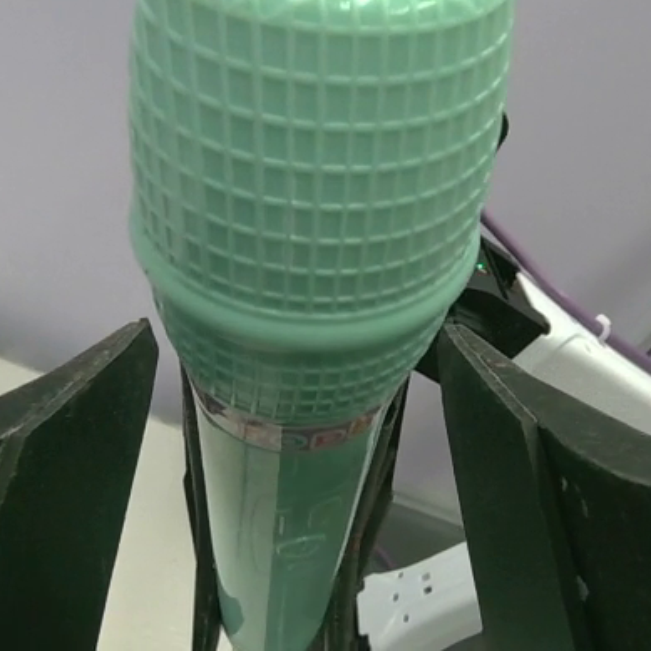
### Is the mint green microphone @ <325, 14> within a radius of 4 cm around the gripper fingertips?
No

